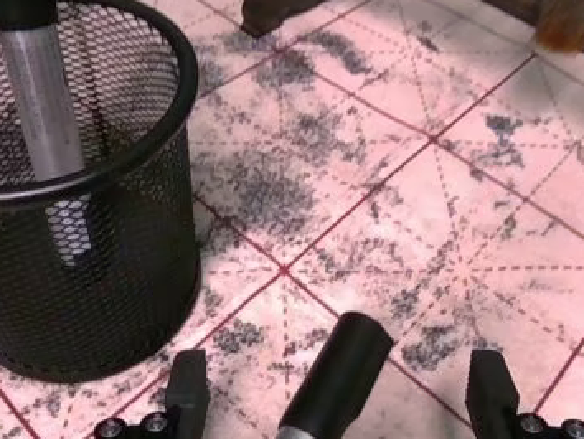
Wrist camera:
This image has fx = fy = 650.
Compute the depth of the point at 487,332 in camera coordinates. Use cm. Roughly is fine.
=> Close to 24 cm.
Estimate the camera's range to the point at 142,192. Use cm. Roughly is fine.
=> Around 17 cm.
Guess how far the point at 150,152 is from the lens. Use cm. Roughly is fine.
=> The depth is 16 cm.
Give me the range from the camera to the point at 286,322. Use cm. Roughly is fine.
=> Close to 24 cm.
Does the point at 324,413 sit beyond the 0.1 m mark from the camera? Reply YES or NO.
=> YES
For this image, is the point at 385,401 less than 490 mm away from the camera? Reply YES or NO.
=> YES
